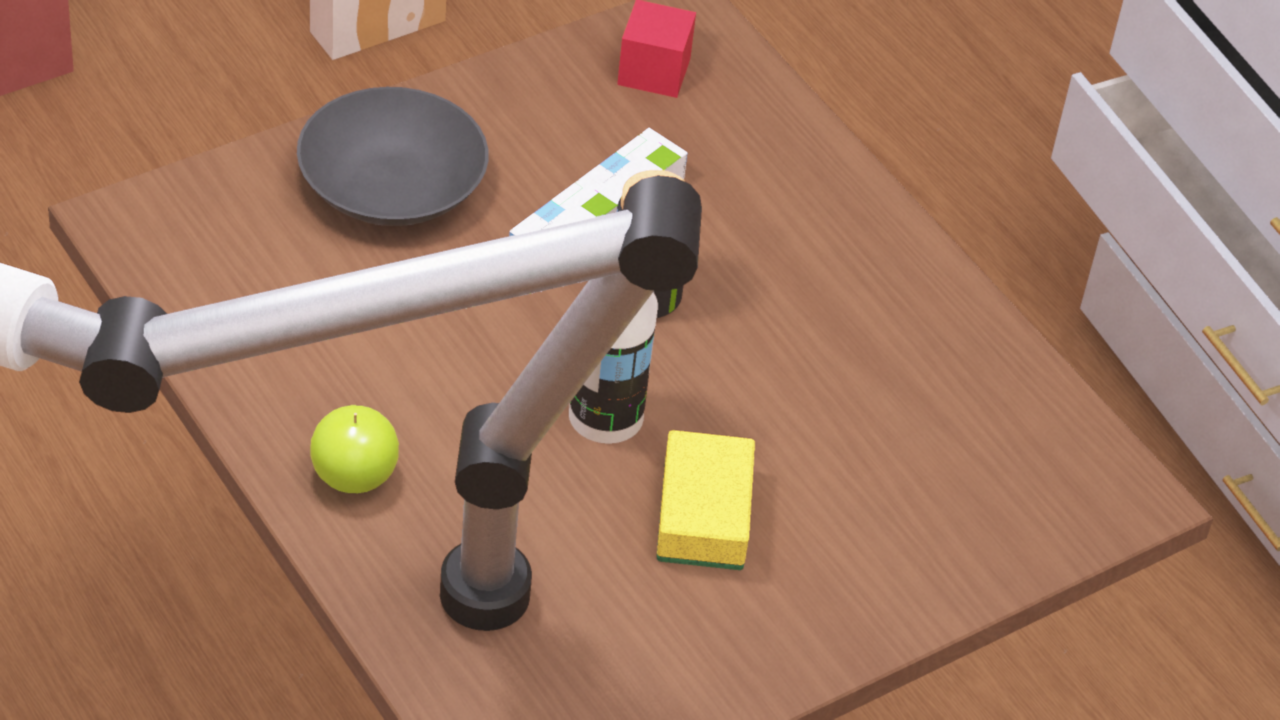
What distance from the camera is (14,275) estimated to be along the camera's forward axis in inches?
80.38

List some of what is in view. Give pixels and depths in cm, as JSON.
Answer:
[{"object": "bowl", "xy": [392, 155], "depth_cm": 267.2}, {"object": "sponge", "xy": [706, 500], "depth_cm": 238.5}]

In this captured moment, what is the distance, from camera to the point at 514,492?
2.210m

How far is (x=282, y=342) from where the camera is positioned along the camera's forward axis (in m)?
2.026

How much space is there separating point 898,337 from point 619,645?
0.419 m

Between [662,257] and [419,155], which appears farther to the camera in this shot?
[419,155]

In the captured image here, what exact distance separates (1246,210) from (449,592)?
134.1cm

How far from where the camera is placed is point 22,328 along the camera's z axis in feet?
6.672

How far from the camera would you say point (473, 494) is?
2.215 metres

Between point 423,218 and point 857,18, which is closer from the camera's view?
point 423,218

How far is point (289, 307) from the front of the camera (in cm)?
202.0

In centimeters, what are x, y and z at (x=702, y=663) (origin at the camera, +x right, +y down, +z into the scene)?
(4.8, 23.5, 232.5)

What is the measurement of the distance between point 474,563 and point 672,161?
0.509 meters

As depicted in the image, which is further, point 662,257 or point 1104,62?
point 1104,62

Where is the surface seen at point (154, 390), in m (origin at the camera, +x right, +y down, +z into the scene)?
(-0.326, 0.020, 2.017)

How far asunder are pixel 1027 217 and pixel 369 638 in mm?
1849

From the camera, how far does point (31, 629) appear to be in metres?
3.384

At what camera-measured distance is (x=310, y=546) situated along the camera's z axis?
2.371 meters
